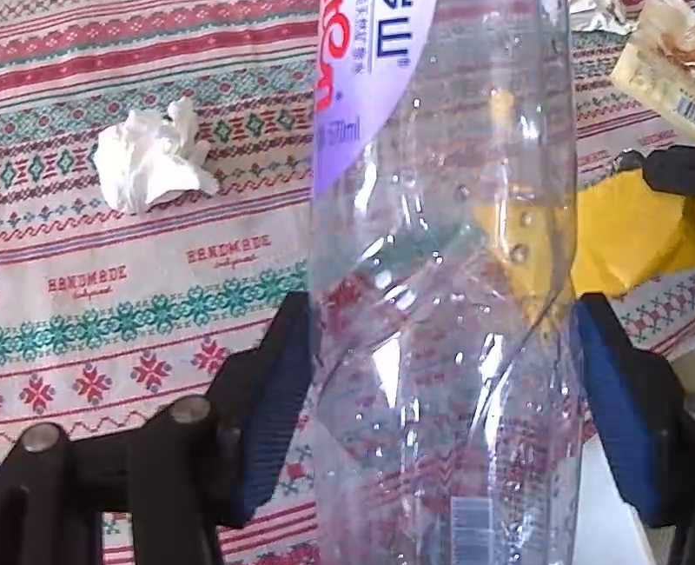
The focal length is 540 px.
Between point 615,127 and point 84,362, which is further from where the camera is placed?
point 615,127

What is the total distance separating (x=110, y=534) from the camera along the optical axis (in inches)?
7.47

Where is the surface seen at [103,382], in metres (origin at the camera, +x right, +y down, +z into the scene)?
(-0.107, 0.048, 0.215)

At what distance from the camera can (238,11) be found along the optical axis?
305 mm

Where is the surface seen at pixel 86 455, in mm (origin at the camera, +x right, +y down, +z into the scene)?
(-44, 30, 79)

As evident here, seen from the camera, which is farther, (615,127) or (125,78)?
(615,127)

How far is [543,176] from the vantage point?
0.09 m

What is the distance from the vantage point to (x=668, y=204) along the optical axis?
0.20 meters

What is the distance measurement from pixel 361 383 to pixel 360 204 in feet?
0.10

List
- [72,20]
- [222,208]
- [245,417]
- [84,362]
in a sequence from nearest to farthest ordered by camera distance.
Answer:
1. [245,417]
2. [84,362]
3. [222,208]
4. [72,20]

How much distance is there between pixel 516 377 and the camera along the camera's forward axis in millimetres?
87

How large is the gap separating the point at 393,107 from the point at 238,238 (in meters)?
0.17

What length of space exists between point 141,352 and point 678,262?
0.776 ft

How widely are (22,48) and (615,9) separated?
0.42 metres

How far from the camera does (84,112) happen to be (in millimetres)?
262

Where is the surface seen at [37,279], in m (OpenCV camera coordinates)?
(-0.149, 0.006, 0.226)

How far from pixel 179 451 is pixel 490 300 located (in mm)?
56

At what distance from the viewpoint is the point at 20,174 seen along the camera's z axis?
0.24 m

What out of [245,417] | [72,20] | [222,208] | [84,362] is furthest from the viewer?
[72,20]

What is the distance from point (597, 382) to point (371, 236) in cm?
4.8

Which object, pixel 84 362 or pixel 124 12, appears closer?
pixel 84 362

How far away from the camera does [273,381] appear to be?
0.09 m

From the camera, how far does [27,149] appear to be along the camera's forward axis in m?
0.25
